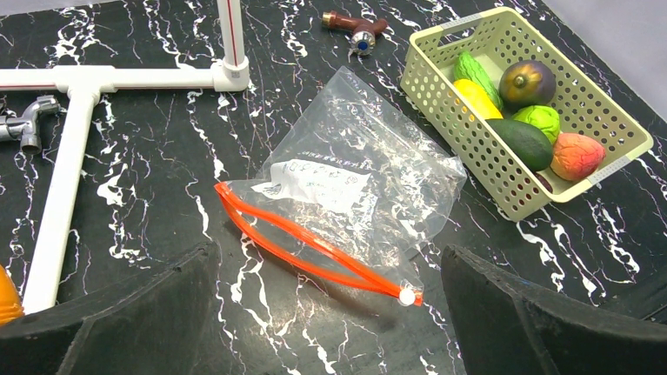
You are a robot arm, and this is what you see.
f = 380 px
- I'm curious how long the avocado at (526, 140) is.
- Approx. 7.5 centimetres
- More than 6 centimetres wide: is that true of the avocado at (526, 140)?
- No
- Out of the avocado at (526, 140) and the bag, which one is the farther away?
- The avocado
